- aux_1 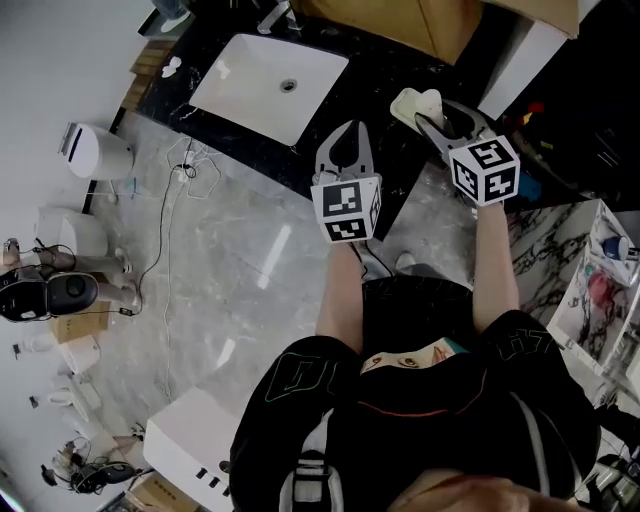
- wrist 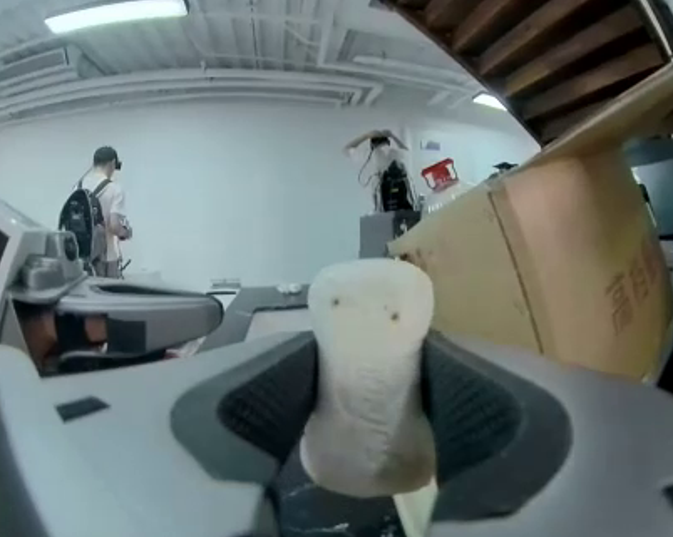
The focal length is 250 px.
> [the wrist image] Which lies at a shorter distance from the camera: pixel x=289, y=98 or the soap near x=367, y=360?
soap near x=367, y=360
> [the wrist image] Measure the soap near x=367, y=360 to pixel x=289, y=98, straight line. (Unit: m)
2.93
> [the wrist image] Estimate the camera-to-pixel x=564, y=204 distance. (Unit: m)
0.24
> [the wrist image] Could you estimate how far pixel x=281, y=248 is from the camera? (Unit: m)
2.69
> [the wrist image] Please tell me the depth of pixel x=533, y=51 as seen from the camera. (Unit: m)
0.97
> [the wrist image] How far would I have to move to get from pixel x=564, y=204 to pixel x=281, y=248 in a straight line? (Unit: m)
2.61
